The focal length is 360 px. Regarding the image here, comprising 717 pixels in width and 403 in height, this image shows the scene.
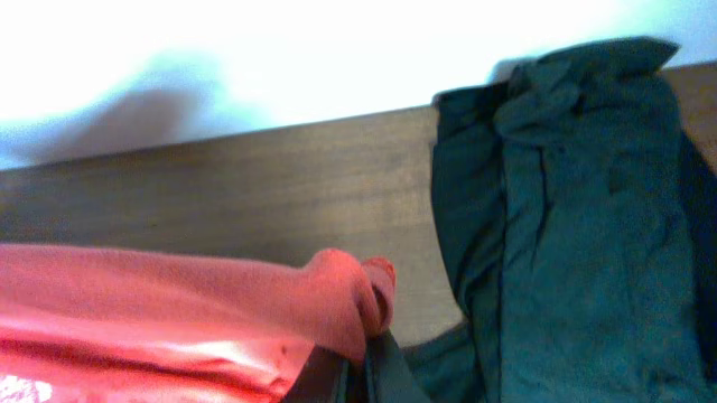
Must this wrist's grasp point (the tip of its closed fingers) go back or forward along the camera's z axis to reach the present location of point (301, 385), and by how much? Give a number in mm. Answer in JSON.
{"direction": "back", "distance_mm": 36}

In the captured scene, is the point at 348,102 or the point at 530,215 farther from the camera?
the point at 348,102

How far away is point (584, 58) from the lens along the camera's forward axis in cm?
35.2

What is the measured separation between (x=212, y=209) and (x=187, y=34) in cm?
20.2

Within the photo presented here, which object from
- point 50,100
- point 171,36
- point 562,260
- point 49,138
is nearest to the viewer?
point 171,36

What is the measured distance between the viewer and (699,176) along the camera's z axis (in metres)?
0.35

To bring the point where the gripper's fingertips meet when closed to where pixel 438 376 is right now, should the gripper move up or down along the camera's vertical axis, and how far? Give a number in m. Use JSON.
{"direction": "down", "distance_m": 0.129}

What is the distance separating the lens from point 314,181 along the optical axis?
0.43 meters

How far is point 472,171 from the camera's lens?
15.52 inches

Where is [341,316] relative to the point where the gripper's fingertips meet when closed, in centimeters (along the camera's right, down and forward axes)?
(-0.3, -0.7, -0.8)

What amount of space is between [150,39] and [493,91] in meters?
0.35

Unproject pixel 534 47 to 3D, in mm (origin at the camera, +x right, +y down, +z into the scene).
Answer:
(180, -153, 361)

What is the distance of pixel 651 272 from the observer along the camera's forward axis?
12.82 inches

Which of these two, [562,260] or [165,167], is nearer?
[562,260]

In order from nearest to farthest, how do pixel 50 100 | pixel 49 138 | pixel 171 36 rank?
pixel 171 36, pixel 50 100, pixel 49 138

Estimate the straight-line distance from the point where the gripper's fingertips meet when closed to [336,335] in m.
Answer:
0.02

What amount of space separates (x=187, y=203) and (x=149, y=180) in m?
0.07

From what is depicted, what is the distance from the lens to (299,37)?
1.060 ft

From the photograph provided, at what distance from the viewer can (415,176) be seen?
41.1 cm

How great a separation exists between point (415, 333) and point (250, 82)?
0.995 ft

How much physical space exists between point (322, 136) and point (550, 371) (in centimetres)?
33.7

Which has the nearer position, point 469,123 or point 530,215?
point 530,215

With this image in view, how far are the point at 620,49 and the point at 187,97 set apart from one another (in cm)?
44.2

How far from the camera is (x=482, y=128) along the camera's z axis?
404mm

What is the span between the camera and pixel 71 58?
32.1 cm

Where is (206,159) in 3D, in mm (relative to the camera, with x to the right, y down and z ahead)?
(-188, -52, 460)

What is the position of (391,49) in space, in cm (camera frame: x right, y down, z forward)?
(3.5, -14.4, 34.7)
